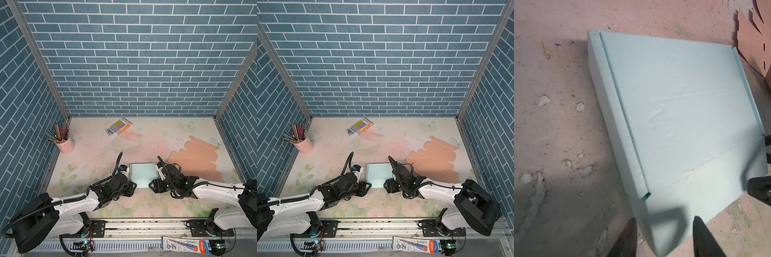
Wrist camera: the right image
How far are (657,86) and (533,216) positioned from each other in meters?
0.12

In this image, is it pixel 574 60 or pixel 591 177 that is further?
pixel 574 60

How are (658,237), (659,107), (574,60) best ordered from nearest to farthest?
(658,237)
(659,107)
(574,60)

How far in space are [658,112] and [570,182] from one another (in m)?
0.08

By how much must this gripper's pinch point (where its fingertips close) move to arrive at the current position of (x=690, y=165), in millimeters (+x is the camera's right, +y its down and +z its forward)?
(22, -32, 12)

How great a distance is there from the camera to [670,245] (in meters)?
0.09

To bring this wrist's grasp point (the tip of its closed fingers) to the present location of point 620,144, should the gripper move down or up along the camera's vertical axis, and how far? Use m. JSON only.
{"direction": "up", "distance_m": 0.048}

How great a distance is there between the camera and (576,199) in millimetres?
110

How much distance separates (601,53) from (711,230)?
17.9cm

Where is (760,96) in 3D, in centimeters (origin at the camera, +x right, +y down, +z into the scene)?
(21.2, -5.3, 23.3)

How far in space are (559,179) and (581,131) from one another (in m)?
0.04

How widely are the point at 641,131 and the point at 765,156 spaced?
148 millimetres

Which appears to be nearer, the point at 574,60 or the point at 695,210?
the point at 695,210

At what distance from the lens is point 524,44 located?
0.13m

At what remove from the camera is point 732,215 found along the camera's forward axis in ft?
0.49

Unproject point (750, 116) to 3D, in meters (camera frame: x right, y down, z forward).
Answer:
(0.117, -0.012, 0.142)

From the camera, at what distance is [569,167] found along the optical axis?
114mm

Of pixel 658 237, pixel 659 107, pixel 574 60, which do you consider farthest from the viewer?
pixel 574 60

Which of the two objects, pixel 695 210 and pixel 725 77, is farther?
pixel 725 77

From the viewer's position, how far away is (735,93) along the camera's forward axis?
0.14 metres

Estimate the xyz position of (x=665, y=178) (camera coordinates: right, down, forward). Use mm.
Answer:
(16, 31, 91)

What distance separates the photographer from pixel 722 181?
0.11 m

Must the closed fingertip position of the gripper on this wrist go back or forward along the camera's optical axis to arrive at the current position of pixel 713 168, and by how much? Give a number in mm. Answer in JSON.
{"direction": "forward", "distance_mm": 20}

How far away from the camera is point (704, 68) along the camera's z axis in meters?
0.13

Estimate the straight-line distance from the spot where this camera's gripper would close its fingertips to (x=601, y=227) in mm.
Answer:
49

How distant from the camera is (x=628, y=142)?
90 mm

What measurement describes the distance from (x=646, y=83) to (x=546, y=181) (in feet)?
0.30
